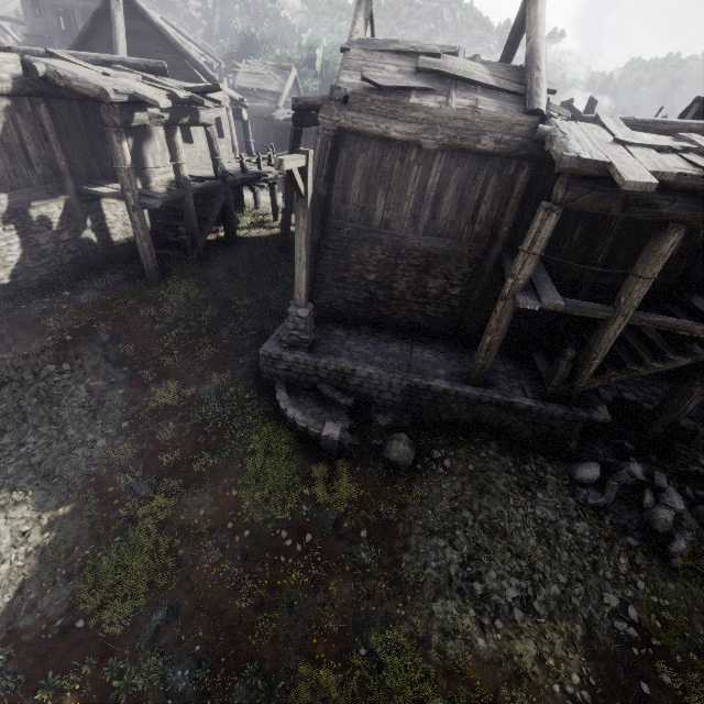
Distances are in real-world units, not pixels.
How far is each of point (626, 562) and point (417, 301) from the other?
7.74m

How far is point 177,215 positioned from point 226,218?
186cm

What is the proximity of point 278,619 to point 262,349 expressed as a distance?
589 cm

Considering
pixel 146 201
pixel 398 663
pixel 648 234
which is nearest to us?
pixel 398 663

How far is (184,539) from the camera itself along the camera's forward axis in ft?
23.1

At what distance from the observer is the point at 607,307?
7605 mm

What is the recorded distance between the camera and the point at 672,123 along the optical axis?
8.38m

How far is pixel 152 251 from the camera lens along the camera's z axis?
1109 centimetres

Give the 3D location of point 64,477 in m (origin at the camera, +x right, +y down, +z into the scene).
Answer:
(-6.26, 2.74, 7.66)

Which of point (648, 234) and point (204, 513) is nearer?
point (204, 513)

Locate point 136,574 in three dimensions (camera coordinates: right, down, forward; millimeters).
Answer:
(-3778, 3913, 6184)

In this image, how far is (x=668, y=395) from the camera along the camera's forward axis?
853cm

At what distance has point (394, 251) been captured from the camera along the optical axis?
387 inches

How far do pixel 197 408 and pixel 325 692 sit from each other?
6509 millimetres

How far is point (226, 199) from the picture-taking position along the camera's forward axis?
46.8 ft

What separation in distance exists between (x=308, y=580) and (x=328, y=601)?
51 centimetres

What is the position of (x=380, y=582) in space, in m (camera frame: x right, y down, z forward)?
(0.54, 4.40, 6.73)

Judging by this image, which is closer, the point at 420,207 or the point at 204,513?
the point at 204,513

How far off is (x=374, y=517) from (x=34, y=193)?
12.3 m

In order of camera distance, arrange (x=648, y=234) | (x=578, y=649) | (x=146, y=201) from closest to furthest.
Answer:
(x=578, y=649) → (x=648, y=234) → (x=146, y=201)

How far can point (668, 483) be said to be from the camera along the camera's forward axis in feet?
27.3

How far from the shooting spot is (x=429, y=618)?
6.48 meters
